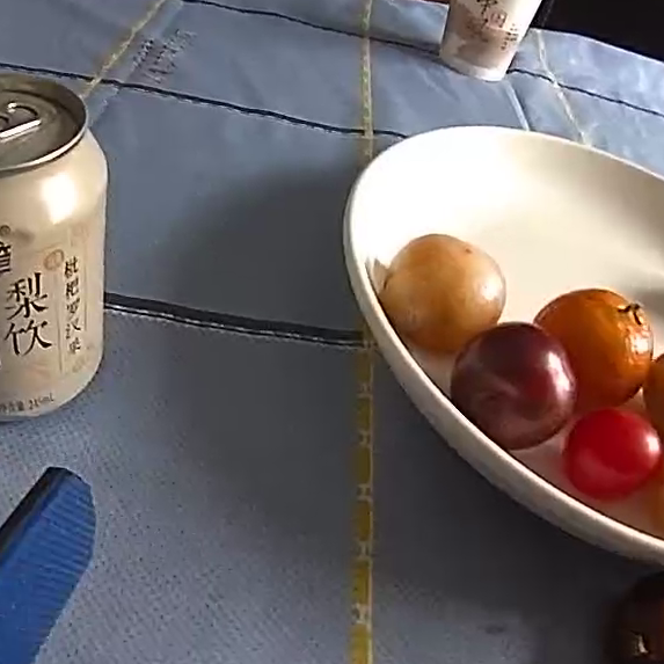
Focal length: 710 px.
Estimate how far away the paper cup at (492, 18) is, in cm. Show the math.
True size ≈ 6.1 cm
Edge pixels: (448, 1), (526, 32)
Size in the image = √((526 − 448)² + (32 − 1)²) = 84 px
Depth = focal length × true size ÷ size in the image = 710 × 6.1 ÷ 84 = 51.6 cm
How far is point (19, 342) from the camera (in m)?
0.17
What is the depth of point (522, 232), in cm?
34.5
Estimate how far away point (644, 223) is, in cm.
37.4
